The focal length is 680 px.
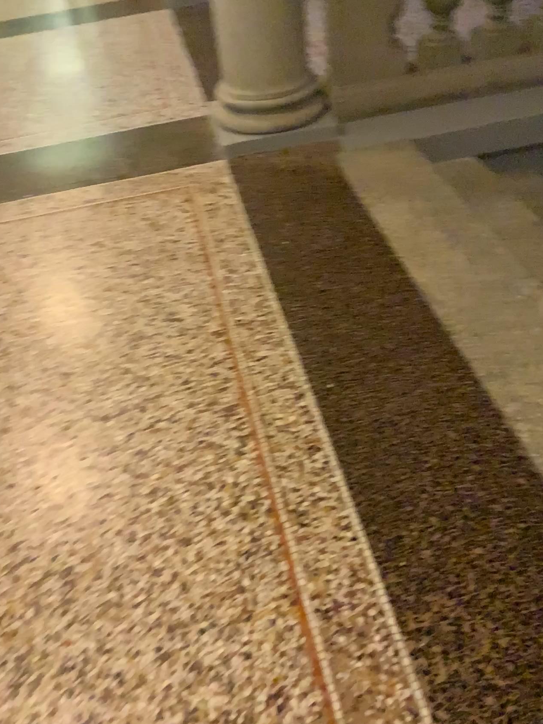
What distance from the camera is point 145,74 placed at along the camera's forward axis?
14.0ft

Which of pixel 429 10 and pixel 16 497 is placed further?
pixel 429 10

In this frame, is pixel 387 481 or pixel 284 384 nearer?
pixel 387 481

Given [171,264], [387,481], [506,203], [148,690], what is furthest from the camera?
[506,203]

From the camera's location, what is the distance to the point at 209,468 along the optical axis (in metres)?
1.78

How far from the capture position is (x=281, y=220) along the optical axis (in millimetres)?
2690

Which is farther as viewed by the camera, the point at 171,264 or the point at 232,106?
the point at 232,106

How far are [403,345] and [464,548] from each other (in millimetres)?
703

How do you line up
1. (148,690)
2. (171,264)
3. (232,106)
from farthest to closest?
(232,106)
(171,264)
(148,690)

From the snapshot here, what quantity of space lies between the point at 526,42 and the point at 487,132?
1.67 feet

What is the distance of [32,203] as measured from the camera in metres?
3.05

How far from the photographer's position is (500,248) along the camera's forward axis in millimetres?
2426

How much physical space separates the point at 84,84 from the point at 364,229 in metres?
2.57

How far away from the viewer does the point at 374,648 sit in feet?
4.52

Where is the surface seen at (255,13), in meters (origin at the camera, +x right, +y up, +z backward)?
(-0.07, 1.45, -2.84)

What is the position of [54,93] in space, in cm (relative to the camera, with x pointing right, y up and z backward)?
(-132, 164, -416)

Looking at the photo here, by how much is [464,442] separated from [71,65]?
159 inches

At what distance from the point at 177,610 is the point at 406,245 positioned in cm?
153

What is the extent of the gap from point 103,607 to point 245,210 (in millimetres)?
1737

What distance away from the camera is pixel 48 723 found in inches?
52.6

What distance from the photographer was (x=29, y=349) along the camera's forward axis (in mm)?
2249

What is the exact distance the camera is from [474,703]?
4.20 ft

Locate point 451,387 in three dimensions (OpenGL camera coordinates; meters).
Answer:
(0.50, -0.07, -1.90)
